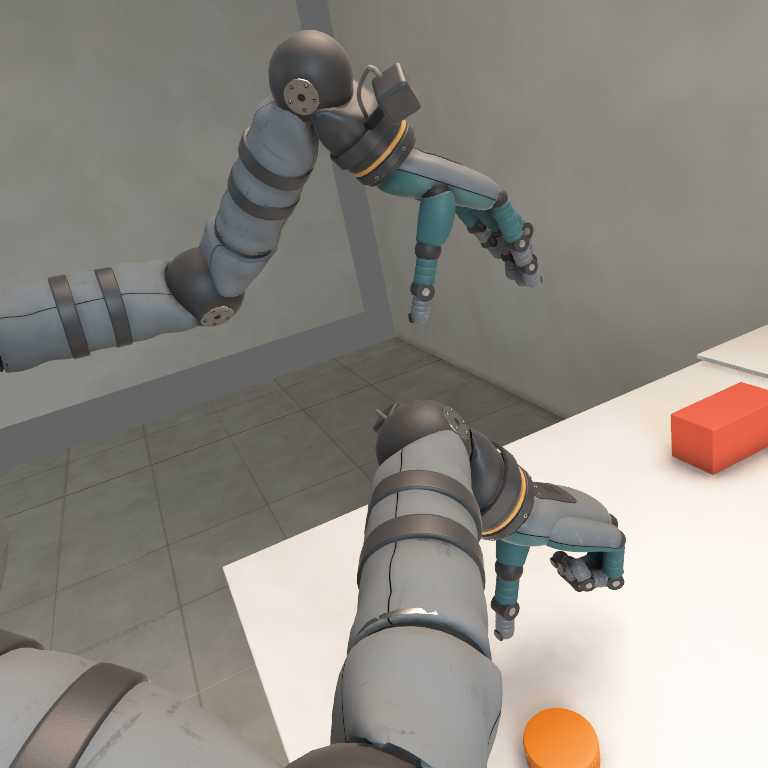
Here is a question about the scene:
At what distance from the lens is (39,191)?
11.667 feet

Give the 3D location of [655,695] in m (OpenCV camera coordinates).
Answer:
(0.210, 0.241, 0.482)

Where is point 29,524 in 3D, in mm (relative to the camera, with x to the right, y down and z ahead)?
(-1480, 587, 2596)

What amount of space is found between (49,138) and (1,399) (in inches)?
61.49

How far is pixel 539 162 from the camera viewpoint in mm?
2126

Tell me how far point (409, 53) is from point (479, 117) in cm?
56.0

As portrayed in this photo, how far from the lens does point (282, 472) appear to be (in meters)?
2.568

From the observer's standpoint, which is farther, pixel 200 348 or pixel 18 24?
pixel 200 348

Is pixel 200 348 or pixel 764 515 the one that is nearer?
pixel 764 515

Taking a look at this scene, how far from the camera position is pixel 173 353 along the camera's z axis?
4.107 metres

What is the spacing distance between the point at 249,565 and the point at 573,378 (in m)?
1.858

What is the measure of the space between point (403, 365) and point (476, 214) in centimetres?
284.4

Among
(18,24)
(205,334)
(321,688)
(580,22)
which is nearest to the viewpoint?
(321,688)

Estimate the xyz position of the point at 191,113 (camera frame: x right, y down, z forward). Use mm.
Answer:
(-1166, -1638, 3764)

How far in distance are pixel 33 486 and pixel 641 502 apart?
298.4 cm

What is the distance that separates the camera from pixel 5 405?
3784 mm

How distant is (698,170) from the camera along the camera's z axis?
1584mm

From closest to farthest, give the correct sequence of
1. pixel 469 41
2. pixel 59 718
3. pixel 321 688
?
pixel 59 718 → pixel 321 688 → pixel 469 41

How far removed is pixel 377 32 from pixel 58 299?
108.72 inches

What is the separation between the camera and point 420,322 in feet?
1.771

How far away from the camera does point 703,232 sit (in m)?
1.631

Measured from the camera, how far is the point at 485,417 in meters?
2.653

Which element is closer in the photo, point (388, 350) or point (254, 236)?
point (254, 236)
